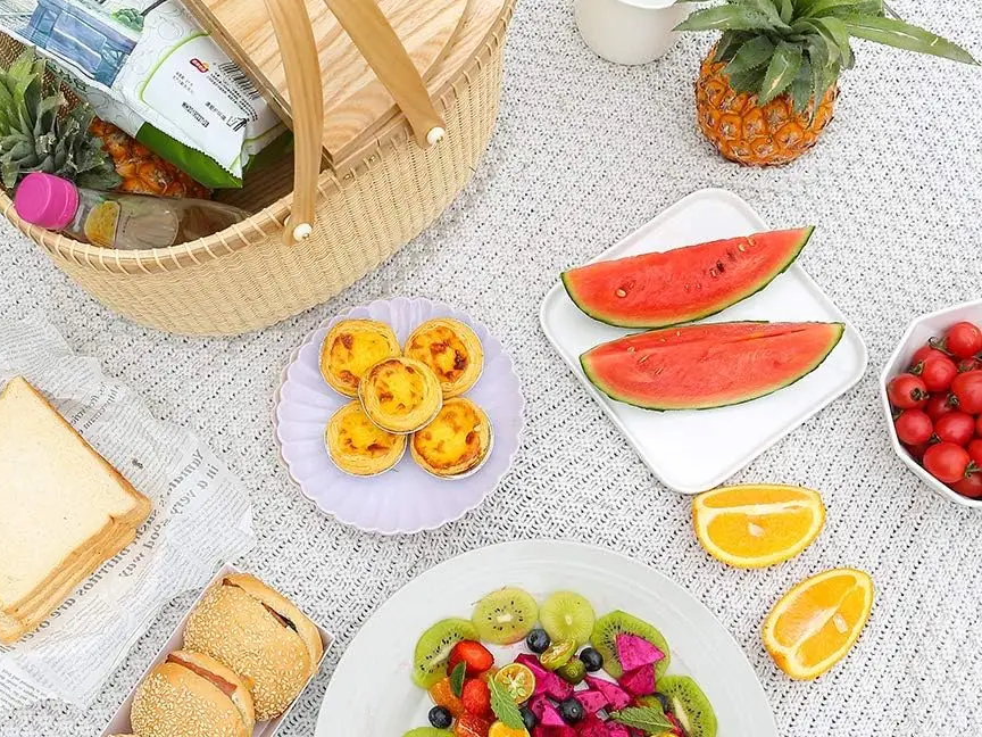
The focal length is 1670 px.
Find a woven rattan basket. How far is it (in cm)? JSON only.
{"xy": [341, 193], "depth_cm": 101.9}
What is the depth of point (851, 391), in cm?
114.1
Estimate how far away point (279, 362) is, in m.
1.165
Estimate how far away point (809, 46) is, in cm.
105.4
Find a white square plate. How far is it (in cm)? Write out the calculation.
Pixel: (726, 427)
Endpoints: (660, 213), (749, 461)
Size in the image = sqrt((749 - 660)^2 + (461 - 213)^2) = 263 px
Real size: about 17.8 cm
Distance = focal length * real size / size in the image = 1670 * 17.8 / 263 = 113.0 cm
